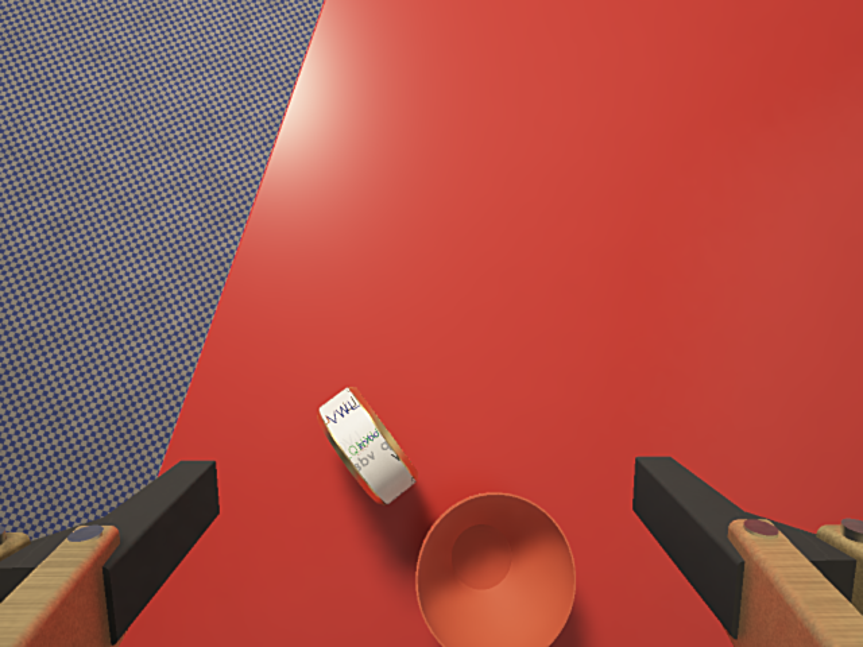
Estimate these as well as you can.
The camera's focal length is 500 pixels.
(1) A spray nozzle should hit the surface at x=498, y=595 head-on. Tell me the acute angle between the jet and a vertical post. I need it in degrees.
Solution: 46 degrees
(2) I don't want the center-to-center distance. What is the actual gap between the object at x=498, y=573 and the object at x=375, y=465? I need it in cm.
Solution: 2.9 centimetres
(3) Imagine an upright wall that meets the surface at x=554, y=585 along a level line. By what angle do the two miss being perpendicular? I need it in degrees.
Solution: 64 degrees
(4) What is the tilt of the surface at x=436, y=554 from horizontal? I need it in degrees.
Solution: 53 degrees
